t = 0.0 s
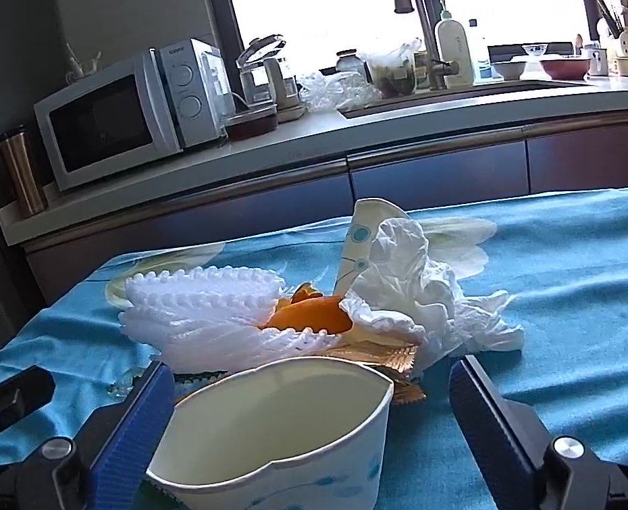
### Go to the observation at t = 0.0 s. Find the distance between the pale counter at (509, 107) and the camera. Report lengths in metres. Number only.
0.656

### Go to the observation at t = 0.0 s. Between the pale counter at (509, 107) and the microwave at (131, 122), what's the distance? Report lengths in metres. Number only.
0.783

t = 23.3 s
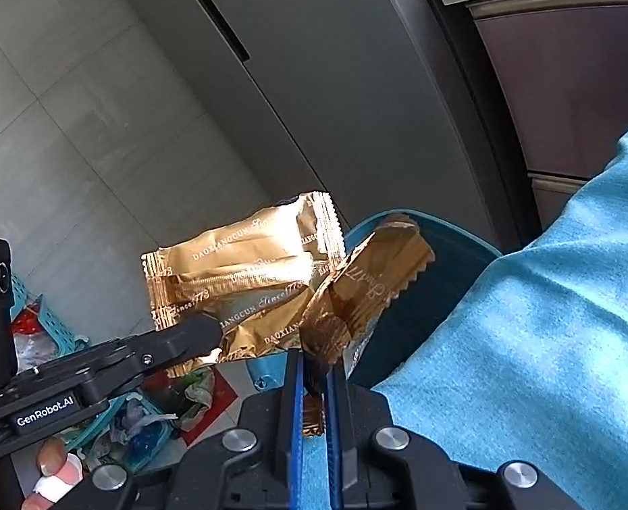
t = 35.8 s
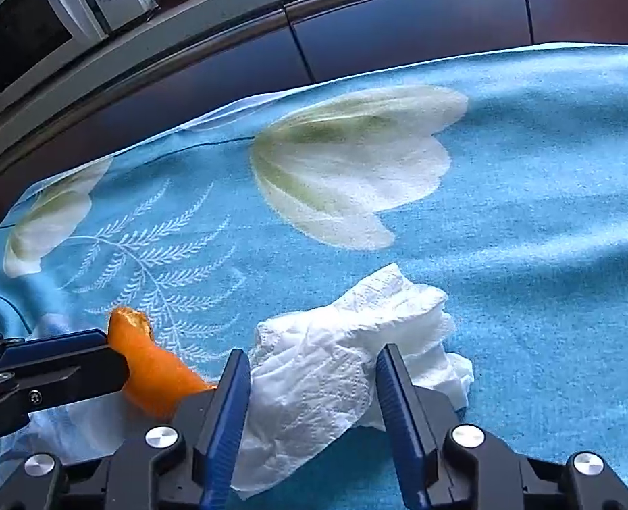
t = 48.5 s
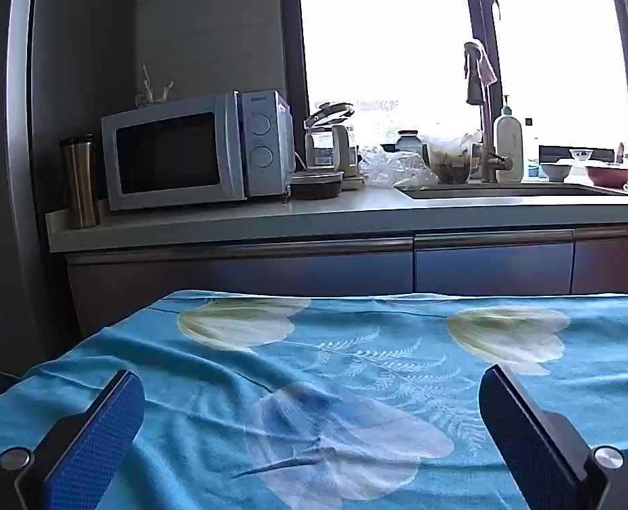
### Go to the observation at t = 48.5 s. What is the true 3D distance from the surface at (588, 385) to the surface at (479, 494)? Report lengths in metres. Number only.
0.160

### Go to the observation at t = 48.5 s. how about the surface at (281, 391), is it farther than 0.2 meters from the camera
yes

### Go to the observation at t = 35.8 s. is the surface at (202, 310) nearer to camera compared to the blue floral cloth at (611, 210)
no

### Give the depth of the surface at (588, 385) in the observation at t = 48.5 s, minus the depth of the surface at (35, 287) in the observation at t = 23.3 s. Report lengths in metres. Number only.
-0.833

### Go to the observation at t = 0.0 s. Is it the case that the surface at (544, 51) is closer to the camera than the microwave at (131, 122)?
no

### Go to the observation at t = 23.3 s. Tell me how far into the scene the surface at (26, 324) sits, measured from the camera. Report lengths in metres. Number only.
0.919

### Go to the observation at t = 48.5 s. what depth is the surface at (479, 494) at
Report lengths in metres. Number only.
0.198

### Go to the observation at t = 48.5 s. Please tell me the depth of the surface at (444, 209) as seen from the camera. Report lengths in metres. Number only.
0.718

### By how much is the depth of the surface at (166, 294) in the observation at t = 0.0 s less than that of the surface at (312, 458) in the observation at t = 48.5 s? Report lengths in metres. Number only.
0.065

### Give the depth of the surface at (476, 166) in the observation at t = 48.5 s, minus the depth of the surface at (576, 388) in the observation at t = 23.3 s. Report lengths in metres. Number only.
1.025

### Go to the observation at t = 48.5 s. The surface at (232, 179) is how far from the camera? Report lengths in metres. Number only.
0.885

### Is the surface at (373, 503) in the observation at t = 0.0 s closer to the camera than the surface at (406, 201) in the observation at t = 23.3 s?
yes

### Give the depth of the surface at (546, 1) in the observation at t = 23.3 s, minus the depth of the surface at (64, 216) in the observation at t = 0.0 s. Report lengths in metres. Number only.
-0.322

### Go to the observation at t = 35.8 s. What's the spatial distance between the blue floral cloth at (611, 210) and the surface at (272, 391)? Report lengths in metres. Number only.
0.153

